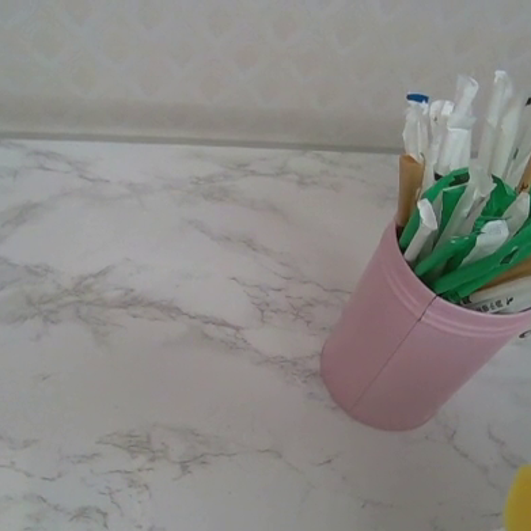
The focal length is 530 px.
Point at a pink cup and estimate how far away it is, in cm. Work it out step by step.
Location: (404, 346)
Edge pixels: (347, 305), (467, 379)
Span in the image = √((467 - 347)² + (379 - 305)²) = 141 px
Physical span ≈ 9.5 cm
Depth = focal length × physical span / span in the image = 530 × 9.5 / 141 = 35.7 cm
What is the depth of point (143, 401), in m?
0.400
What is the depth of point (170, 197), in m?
0.525
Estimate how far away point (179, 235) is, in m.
0.499
